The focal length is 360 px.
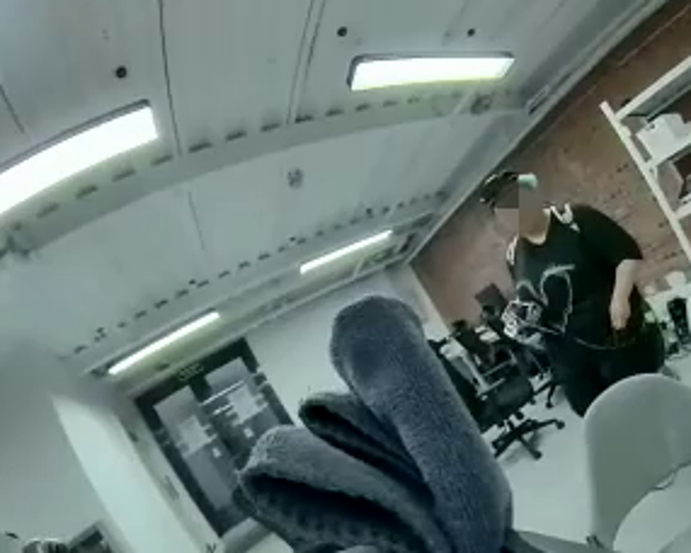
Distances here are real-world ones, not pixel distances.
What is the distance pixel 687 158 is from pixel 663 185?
0.302 meters

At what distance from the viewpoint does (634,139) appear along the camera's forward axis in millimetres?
2229

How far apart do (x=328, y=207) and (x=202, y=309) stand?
1.648 metres

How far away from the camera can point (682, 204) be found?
6.224ft

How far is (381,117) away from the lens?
108.47 inches

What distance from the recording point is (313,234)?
14.332 feet

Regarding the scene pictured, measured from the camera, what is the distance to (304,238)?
14.395ft

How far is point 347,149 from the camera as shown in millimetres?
3194

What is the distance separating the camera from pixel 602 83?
2.539 meters

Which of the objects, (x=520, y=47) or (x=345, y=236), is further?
(x=345, y=236)

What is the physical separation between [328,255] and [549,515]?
3410 millimetres

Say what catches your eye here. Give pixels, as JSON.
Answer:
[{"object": "cloth", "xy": [396, 452]}]

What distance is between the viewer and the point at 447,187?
481.9 cm

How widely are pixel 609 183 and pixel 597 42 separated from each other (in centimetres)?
124.3

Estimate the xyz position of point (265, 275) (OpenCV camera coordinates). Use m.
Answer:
(-0.866, -0.021, 4.192)

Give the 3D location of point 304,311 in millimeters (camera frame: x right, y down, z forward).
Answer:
(-592, 490, 5416)

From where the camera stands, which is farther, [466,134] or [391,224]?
[391,224]

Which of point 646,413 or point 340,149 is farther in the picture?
point 340,149
